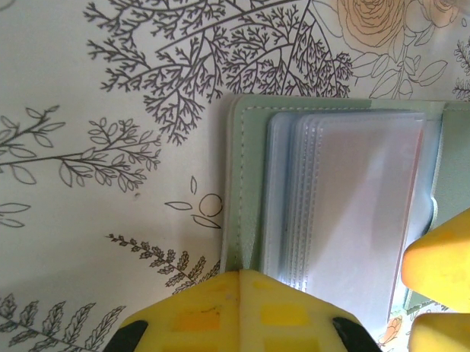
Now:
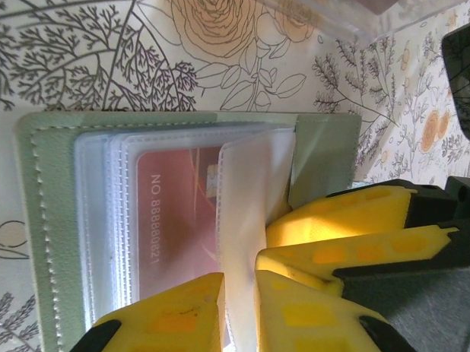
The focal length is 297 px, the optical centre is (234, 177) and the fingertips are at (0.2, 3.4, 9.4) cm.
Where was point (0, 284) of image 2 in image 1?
[199, 248]
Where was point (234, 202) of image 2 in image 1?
[384, 186]
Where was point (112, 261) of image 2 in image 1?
[287, 233]
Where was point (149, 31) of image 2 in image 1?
[319, 25]
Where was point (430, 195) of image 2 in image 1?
out of view
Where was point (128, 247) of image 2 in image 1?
[303, 220]
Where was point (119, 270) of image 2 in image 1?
[292, 242]
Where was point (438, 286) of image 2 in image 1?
out of view
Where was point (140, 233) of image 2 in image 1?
[316, 207]
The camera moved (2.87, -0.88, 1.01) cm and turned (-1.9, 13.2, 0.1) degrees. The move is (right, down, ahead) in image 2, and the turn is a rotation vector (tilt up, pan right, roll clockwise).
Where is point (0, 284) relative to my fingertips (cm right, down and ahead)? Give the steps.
Same point in image 1: (199, 248)
Lens distortion: small
With the camera's turn undone = (199, 248) rotated by (1.9, -13.2, -0.1) degrees = (127, 241)
Parallax in x = 127 − 0 = 127 px
Pixels from centre = 127 − 234 = -107 px
Depth = (focal length × move right − pixels from centre × move ahead) ÷ parallax = (297 × 2.87 − (-107) × 1.01) ÷ 127 = (852.39 − (-108.07)) ÷ 127 = 960.46 ÷ 127 = 7.6 cm
Right of the camera = (x − centre x) × depth ÷ focal length = (0 − 234) × 7.6 ÷ 297 = -6.0 cm
Down from the camera = (y − centre y) × depth ÷ focal length = (284 − 177) × 7.6 ÷ 297 = 2.7 cm
Offset = (right, down, depth) − fingertips = (-6.0, 2.7, 7.6) − (0.2, 3.4, 9.4) = (-6.2, -0.7, -1.8) cm
Between the fingers? no
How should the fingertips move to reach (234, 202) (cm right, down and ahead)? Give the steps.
Same point in image 1: (384, 186)
Lens distortion: small
With the camera's turn undone = (384, 186) rotated by (1.9, -13.2, -0.1) degrees = (306, 176)
Parallax in x = 306 − 234 = 72 px
Pixels from centre = 306 − 234 = 72 px
Depth = (focal length × move right − pixels from centre × move ahead) ÷ parallax = (297 × 2.87 − 72 × 1.01) ÷ 72 = (852.39 − 72.72) ÷ 72 = 779.67 ÷ 72 = 10.8 cm
Right of the camera = (x − centre x) × depth ÷ focal length = (234 − 234) × 10.8 ÷ 297 = 0.0 cm
Down from the camera = (y − centre y) × depth ÷ focal length = (202 − 177) × 10.8 ÷ 297 = 0.9 cm
Offset = (right, down, depth) − fingertips = (0.0, 0.9, 10.8) − (0.2, 3.4, 9.4) = (-0.2, -2.5, 1.4) cm
Between the fingers? no
